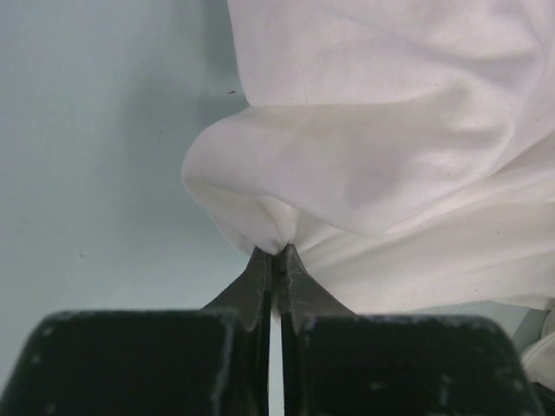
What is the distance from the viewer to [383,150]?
5.88 inches

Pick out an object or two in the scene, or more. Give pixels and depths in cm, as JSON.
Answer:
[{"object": "white t-shirt", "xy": [372, 165], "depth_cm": 14.8}]

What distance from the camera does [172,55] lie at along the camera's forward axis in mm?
140

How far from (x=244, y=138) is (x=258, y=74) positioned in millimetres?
27

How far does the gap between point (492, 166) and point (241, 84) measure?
12.5 centimetres

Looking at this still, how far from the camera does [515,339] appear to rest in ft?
0.783

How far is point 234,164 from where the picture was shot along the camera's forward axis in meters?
0.137

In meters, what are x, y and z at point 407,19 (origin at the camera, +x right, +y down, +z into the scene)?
(0.054, -0.081, 0.143)

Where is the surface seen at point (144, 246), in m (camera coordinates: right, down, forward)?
(-0.065, 0.017, 0.161)

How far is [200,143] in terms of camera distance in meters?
0.136

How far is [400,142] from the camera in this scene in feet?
0.493

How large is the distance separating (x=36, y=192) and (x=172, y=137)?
62mm

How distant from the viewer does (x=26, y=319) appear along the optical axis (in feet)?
0.524

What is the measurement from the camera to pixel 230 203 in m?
0.141

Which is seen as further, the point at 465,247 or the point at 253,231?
the point at 465,247

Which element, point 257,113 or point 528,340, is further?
point 528,340

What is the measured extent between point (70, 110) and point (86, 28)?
33 millimetres

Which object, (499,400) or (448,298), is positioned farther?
(448,298)
